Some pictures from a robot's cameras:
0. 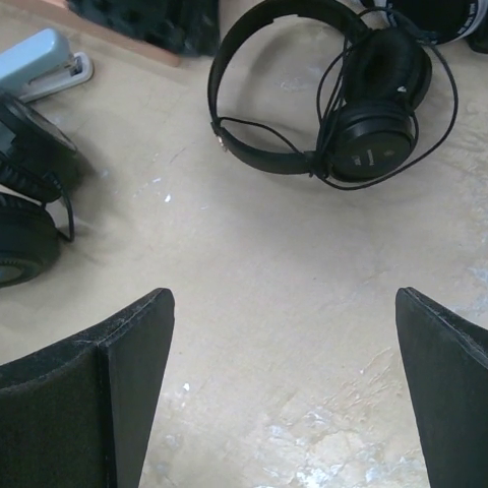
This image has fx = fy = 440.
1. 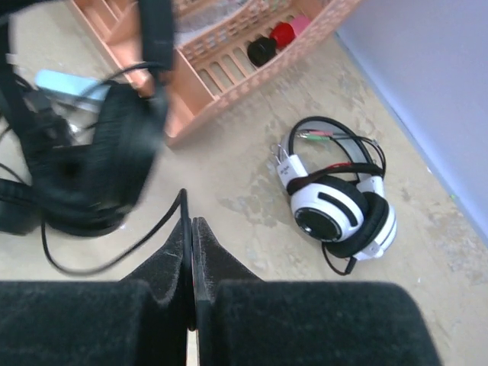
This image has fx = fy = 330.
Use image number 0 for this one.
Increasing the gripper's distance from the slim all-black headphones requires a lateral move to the left.
